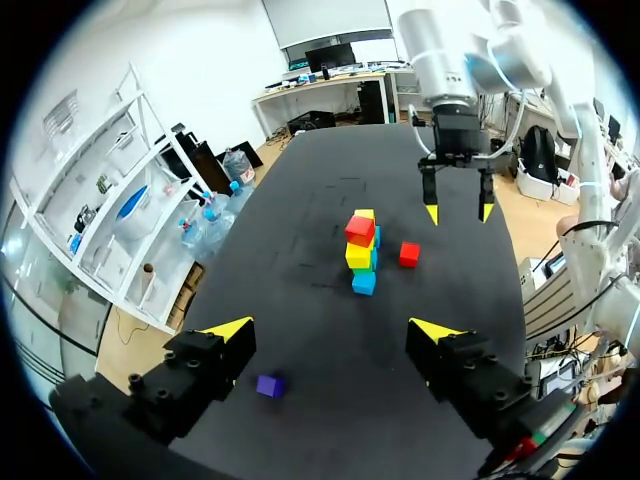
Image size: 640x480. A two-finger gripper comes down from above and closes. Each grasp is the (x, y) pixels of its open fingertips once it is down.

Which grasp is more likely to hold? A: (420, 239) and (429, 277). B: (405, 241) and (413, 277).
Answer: B

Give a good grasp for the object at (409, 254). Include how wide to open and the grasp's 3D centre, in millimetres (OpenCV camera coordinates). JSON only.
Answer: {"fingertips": [[403, 276], [413, 243]], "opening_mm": 71, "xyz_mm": [140, 25, 352]}

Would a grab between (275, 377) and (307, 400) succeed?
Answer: No

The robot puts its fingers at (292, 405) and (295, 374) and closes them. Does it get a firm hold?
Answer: No

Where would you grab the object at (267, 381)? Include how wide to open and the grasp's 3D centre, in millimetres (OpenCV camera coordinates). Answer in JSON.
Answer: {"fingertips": [[259, 374], [288, 398]], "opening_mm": 65, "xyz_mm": [-89, 225, 270]}

